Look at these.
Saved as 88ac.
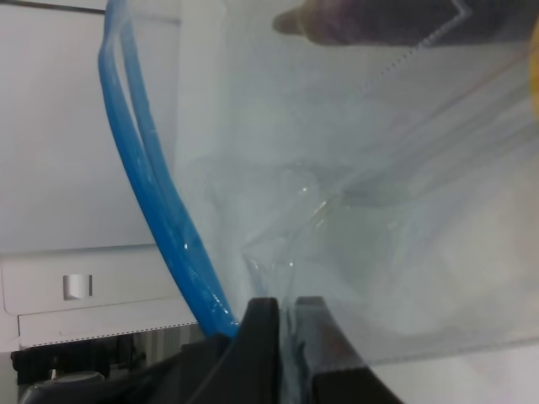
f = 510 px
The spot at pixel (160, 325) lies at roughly 5.0 ft from the camera.
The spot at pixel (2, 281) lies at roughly 4.2 ft from the camera.
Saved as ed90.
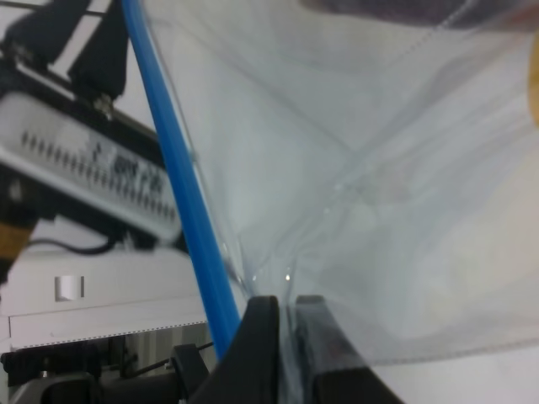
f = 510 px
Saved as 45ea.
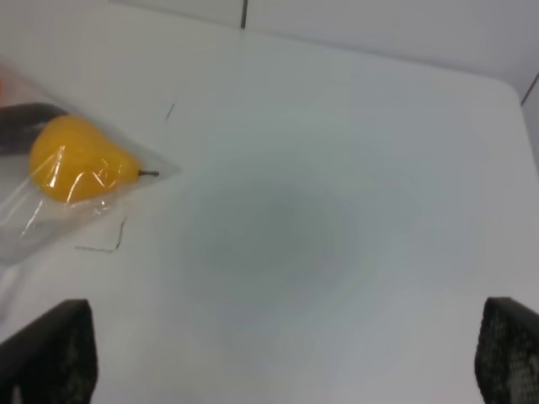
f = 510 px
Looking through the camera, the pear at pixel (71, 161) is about 1.5 ft away.
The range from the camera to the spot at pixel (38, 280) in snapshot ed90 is 4.4 ft.
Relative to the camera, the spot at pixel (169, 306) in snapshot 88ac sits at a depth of 5.0 ft.
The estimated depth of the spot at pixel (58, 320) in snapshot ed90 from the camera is 4.6 ft.
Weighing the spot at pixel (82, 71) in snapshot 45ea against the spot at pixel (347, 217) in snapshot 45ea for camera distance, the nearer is the spot at pixel (347, 217) in snapshot 45ea.
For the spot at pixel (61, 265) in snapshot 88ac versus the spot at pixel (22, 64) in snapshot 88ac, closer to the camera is the spot at pixel (22, 64) in snapshot 88ac.
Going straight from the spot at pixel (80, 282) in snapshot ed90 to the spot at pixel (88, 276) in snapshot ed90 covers 0.1 ft.
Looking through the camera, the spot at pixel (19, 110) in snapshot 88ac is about 2.7 ft away.
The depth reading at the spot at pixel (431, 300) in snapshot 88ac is 0.9 ft.
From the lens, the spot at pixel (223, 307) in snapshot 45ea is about 1.4 ft away.
